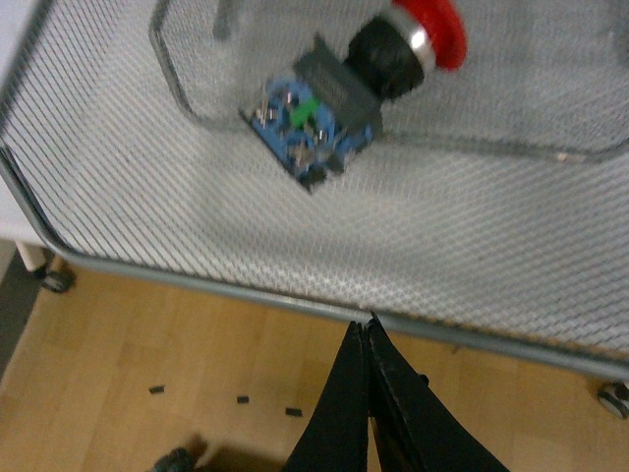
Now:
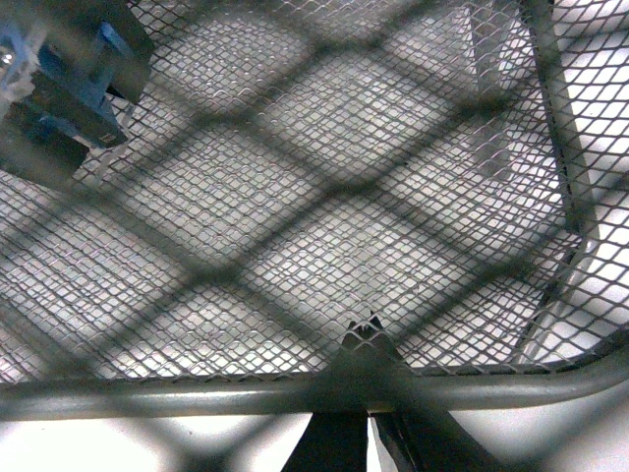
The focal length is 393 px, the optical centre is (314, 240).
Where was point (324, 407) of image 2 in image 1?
on the gripper
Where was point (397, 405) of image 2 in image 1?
on the gripper
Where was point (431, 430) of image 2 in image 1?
on the gripper
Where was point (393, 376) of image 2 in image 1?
on the gripper
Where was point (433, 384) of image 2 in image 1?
on the gripper
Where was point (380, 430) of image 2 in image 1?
on the gripper
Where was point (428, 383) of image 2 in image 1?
on the gripper
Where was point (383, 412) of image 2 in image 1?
on the gripper
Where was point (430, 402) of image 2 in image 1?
on the gripper
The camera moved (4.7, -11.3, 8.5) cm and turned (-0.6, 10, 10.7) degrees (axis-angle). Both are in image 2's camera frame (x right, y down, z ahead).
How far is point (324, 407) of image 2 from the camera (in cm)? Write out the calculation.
Same point in image 1: it moves with the camera, so can't triangulate
Estimated depth: about 7.0 cm
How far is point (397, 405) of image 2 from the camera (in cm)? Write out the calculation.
Same point in image 1: it moves with the camera, so can't triangulate
Estimated depth: about 7.0 cm
